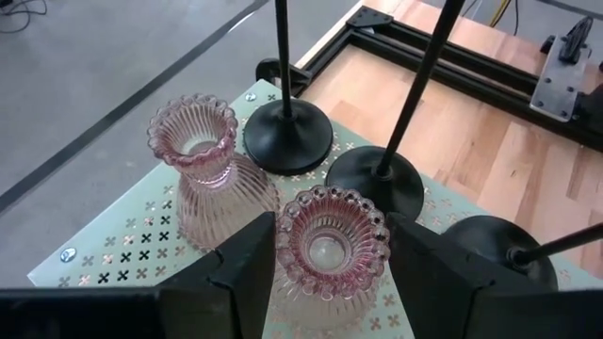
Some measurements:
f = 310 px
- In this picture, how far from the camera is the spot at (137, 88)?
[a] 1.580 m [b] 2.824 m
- a
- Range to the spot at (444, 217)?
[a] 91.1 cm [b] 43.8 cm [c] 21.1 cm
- c
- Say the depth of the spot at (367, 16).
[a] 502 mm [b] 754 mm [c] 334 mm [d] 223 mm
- a
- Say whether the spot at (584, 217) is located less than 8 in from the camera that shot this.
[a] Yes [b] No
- b
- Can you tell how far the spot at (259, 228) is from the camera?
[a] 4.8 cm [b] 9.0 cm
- b
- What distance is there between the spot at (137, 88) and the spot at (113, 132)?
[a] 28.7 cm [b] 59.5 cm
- a
